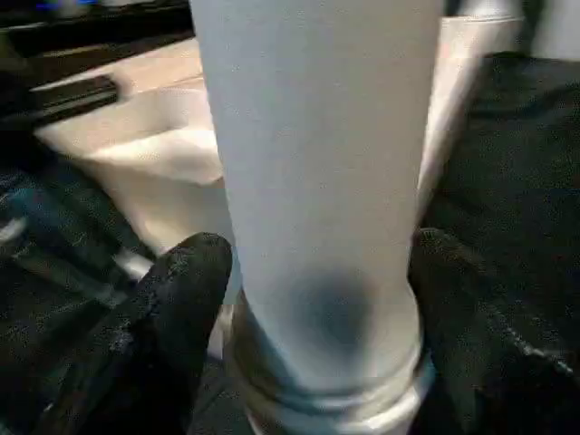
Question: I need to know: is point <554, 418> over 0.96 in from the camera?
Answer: yes

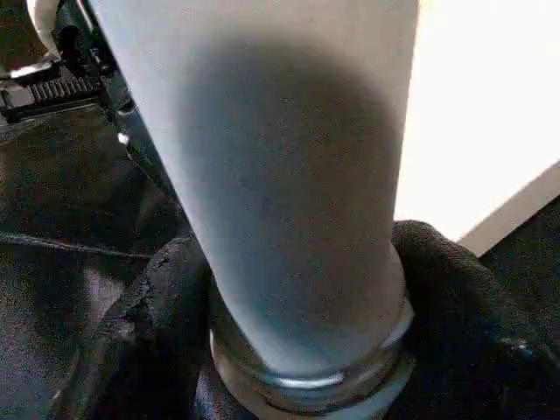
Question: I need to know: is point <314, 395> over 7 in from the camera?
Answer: no

